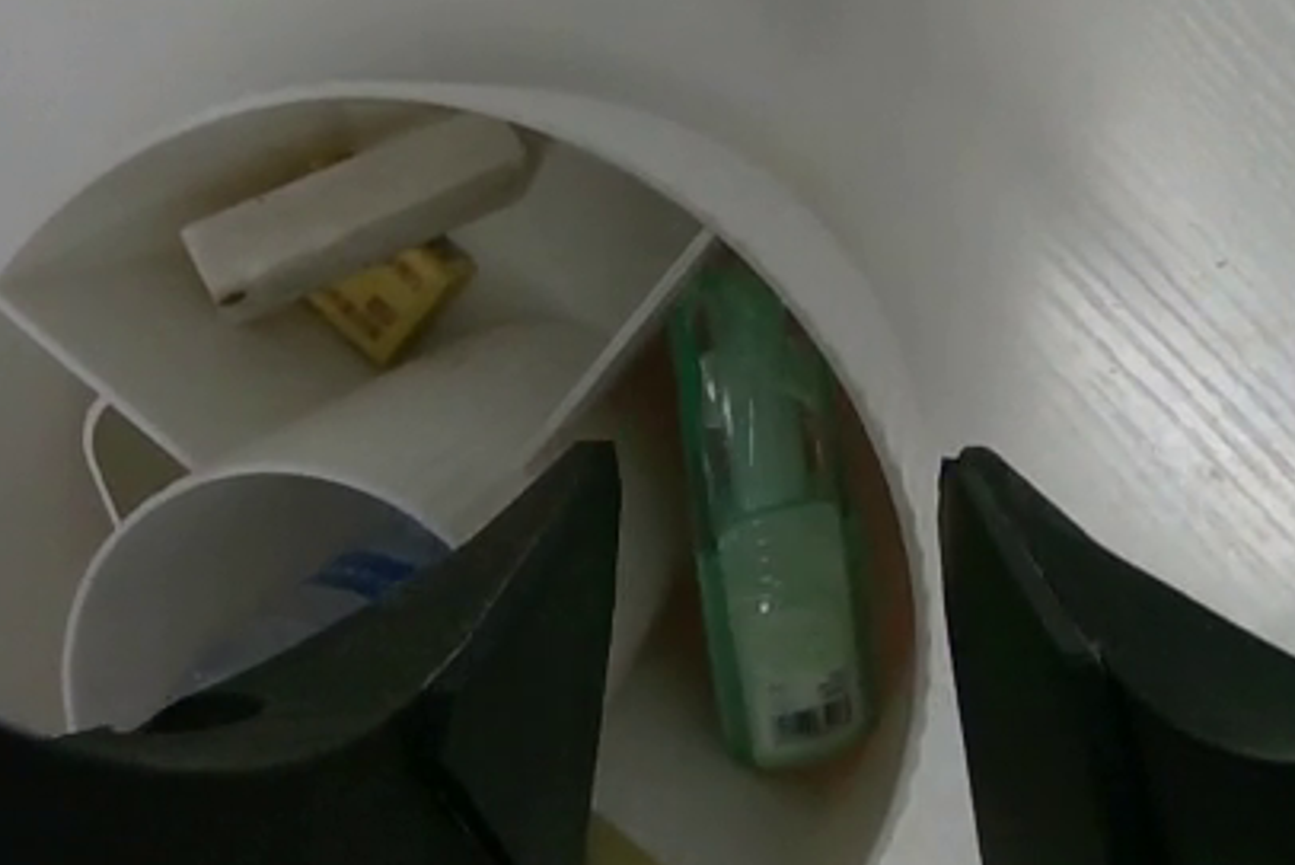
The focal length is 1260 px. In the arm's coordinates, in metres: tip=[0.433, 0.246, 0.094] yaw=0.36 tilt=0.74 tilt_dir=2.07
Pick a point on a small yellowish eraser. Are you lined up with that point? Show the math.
Small yellowish eraser: pixel (384, 304)
Spot straight below the gripper: (803, 421)
Gap right in the picture ≈ -0.077 m
Gap up in the picture ≈ 0.011 m
Picture right, in the arm's axes = (cos(yaw), sin(yaw)) = (cos(0.36), sin(0.36)) = (0.936, 0.352)
Picture up, in the arm's axes = (-sin(yaw), cos(yaw)) = (-0.352, 0.936)
Move = gap right × picture right + gap up × picture up = -0.077 × (0.936, 0.352) + 0.011 × (-0.352, 0.936) = (-0.076, -0.017) m
Goal = tip + move = (0.433, 0.246) + (-0.076, -0.017) = (0.357, 0.229) m
Distance to move = √((-0.076)² + (-0.017)²) = 0.078 m
Lined up (within 0.02 m)? 0.078 ≥ 0.02, so no
